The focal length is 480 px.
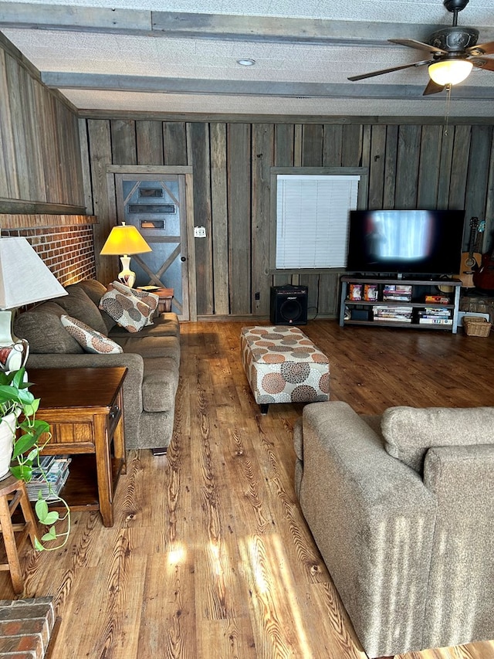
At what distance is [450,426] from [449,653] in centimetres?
80

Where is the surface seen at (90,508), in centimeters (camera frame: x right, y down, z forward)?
(-74, 85, 227)

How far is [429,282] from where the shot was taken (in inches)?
239

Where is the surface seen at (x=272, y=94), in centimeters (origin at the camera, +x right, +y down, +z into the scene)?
(26, -233, 476)

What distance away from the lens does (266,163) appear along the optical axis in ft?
20.9

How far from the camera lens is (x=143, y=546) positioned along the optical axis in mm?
2156

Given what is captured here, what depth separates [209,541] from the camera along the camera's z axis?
7.19ft

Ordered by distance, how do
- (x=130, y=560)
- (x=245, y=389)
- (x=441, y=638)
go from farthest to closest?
1. (x=245, y=389)
2. (x=130, y=560)
3. (x=441, y=638)

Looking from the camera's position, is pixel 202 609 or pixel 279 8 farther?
pixel 279 8

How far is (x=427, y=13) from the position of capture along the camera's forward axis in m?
3.11

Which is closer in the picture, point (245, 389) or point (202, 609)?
point (202, 609)

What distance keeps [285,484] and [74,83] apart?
395 cm

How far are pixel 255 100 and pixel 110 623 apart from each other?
5032 millimetres

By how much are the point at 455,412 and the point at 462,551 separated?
431 millimetres

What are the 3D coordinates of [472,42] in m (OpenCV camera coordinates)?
(1.55, -1.96, 3.29)

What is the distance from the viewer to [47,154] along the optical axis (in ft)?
14.4

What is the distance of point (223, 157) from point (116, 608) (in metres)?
5.54

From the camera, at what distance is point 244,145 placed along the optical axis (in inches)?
246

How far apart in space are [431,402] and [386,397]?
0.34 metres

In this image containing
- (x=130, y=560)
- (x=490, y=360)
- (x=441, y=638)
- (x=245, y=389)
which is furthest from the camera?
(x=490, y=360)

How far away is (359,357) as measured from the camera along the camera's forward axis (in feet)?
16.7

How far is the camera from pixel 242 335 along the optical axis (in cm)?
429

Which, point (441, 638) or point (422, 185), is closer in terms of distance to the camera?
point (441, 638)
